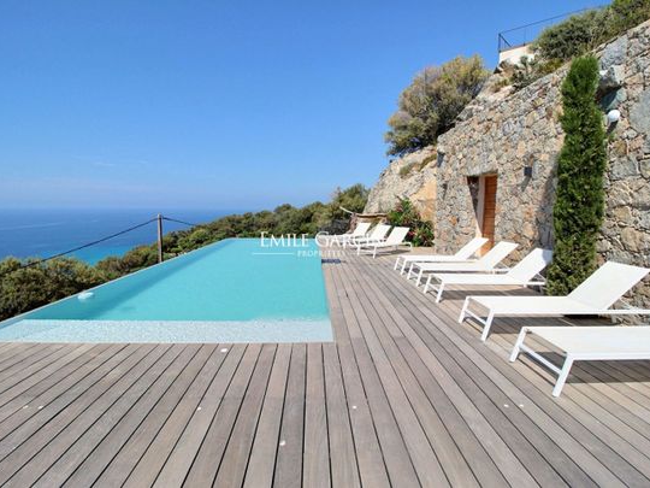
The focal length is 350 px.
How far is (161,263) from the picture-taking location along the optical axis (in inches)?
277

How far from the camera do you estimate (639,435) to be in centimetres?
178

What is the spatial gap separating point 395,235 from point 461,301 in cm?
423

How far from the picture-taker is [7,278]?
11629mm

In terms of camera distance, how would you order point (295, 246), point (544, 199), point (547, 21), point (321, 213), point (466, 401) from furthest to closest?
1. point (321, 213)
2. point (547, 21)
3. point (295, 246)
4. point (544, 199)
5. point (466, 401)

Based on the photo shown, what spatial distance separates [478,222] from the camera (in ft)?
24.3

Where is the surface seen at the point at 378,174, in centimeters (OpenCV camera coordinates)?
(236, -308, 1559)

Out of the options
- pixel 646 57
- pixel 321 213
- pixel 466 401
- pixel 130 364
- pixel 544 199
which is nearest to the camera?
pixel 466 401

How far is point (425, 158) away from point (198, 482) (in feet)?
43.7

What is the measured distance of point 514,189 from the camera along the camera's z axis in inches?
227

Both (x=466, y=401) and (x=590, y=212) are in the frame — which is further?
(x=590, y=212)

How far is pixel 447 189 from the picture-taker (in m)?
8.83

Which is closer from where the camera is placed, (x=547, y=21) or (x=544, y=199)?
(x=544, y=199)

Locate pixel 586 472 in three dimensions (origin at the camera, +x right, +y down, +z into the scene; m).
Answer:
(1.12, 0.98, 1.52)

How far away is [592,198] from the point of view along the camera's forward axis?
375 cm

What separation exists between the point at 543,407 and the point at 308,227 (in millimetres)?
18011

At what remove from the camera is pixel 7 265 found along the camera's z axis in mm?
12790

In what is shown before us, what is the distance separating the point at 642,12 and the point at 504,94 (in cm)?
773

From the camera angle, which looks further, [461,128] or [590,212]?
[461,128]

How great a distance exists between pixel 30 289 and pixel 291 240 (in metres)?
9.03

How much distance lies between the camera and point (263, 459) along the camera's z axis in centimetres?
158

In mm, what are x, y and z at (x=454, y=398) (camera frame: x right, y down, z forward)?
(774, 920, 2122)

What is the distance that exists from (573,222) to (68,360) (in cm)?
488
